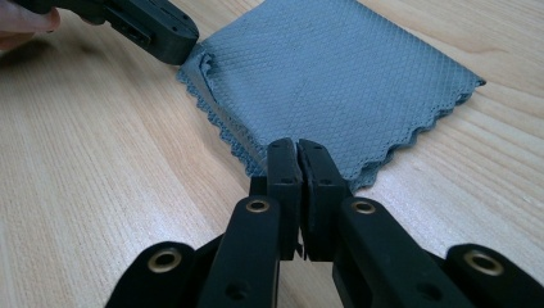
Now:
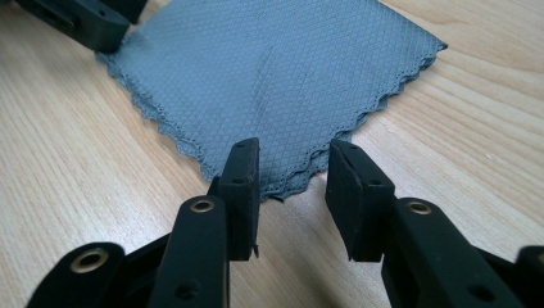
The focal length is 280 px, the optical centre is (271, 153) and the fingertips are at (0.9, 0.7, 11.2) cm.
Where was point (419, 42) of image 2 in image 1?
[455, 77]
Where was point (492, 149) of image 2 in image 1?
[529, 191]
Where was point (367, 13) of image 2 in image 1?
[402, 46]
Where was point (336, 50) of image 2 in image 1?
[369, 82]
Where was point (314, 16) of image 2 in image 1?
[348, 47]
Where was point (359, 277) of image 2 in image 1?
out of view
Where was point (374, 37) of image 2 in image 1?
[408, 70]
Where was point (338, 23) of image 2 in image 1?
[371, 55]
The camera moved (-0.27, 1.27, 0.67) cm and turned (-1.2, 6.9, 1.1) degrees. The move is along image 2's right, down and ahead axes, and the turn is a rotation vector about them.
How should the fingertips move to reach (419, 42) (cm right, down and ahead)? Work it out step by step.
In image 1: (455, 77)
Lens distortion: small
Without the rotation = (455, 77) rotated by (1.2, -6.9, -1.1) degrees = (410, 73)
Shift in y = 73 − 42 = 31 px
Pixels from centre = 73 − 153 = -80 px
Depth = (focal length × move down − pixels from centre × move ahead) / shift = (280 × 1.27 − (-80) × 0.67) / 31 = (355.6 − (-53.6)) / 31 = 409.2 / 31 = 13.2 cm
Right of the camera = (x − centre x) × depth / focal length = (419 − 271) × 13.2 / 280 = 7.0 cm
Down from the camera = (y − centre y) × depth / focal length = (42 − 153) × 13.2 / 280 = -5.2 cm
Offset = (right, down, depth) − fingertips = (7.0, -5.2, 13.2) − (0.9, 0.7, 11.2) = (6.1, -5.9, 2.0) cm
Is that point where the fingertips would close? no
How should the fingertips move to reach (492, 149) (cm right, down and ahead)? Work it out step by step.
In image 1: (529, 191)
Lens distortion: small
Without the rotation = (529, 191) rotated by (1.2, -6.9, -1.1) degrees = (473, 178)
Shift in y = 178 − 149 = 29 px
Pixels from centre = 178 − 153 = 25 px
Depth = (focal length × move down − pixels from centre × move ahead) / shift = (280 × 1.27 − 25 × 0.67) / 29 = (355.6 − 16.75) / 29 = 338.85 / 29 = 11.7 cm
Right of the camera = (x − centre x) × depth / focal length = (492 − 271) × 11.7 / 280 = 9.2 cm
Down from the camera = (y − centre y) × depth / focal length = (149 − 153) × 11.7 / 280 = -0.2 cm
Offset = (right, down, depth) − fingertips = (9.2, -0.2, 11.7) − (0.9, 0.7, 11.2) = (8.3, -0.9, 0.5) cm
Is that point where the fingertips would close? no
